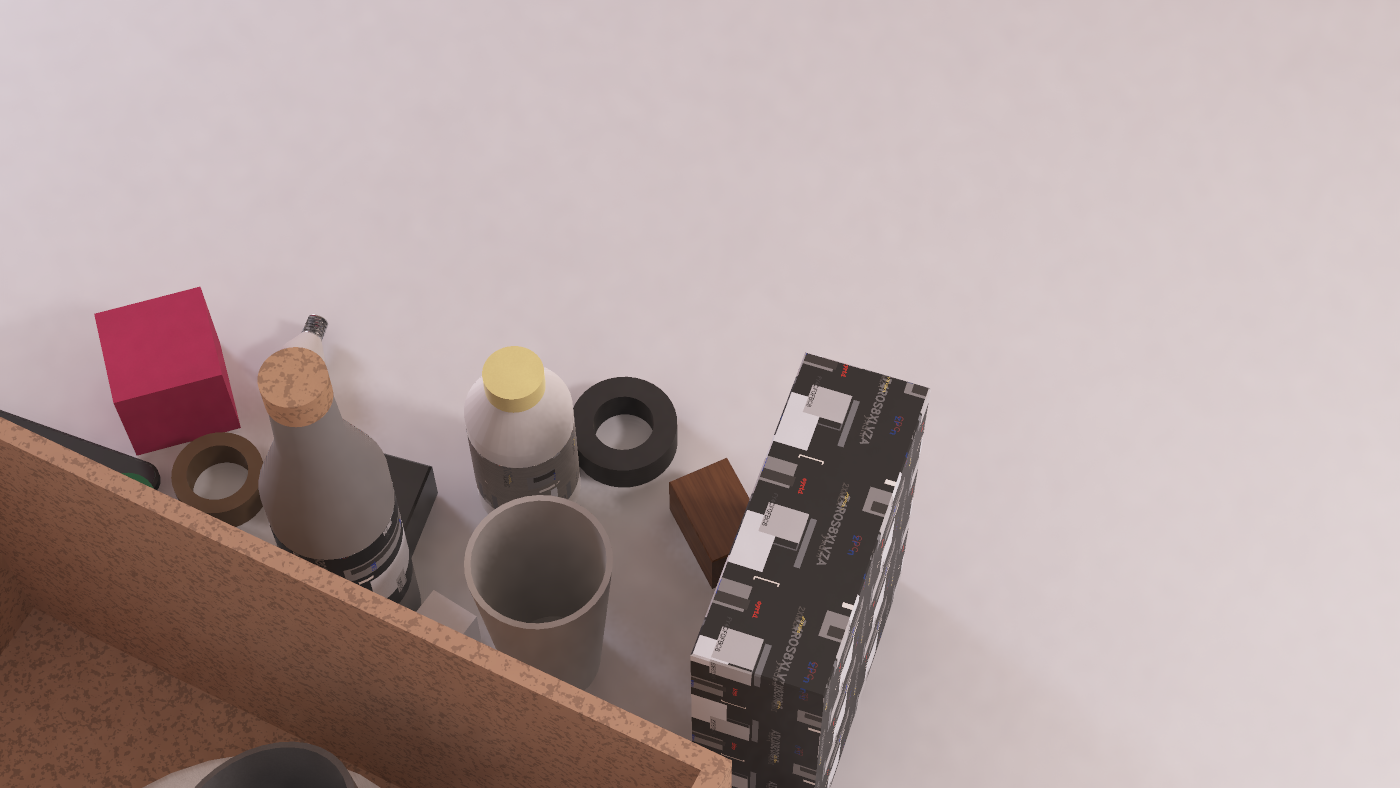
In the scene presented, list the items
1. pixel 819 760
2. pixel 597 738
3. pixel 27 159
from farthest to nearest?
pixel 27 159 > pixel 819 760 > pixel 597 738

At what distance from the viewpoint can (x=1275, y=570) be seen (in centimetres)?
121.3

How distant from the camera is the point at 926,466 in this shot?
1.24m

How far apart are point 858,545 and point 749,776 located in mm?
139

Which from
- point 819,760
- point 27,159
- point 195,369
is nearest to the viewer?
point 819,760

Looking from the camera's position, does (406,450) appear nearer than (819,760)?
No

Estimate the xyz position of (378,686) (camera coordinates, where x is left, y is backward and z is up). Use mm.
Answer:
(141, -1036, -129)

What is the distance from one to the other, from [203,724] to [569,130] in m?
0.40

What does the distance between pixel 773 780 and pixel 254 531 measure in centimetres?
32.6

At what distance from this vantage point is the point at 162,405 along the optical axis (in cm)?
121.6

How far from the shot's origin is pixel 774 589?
0.99 metres

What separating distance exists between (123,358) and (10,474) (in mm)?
185

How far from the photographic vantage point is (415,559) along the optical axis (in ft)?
4.00

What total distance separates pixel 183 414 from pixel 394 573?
17.1 centimetres

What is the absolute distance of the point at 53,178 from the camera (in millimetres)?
1340

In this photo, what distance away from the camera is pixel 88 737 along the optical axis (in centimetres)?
116.7

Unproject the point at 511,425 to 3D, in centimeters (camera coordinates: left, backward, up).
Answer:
(9.2, -114.8, -1.5)

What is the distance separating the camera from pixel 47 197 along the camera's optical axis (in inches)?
52.48

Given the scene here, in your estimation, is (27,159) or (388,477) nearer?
(388,477)

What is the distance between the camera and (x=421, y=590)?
1209mm

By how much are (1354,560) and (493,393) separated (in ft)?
1.49

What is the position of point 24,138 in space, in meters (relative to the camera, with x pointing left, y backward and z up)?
(0.388, -1.354, 0.147)
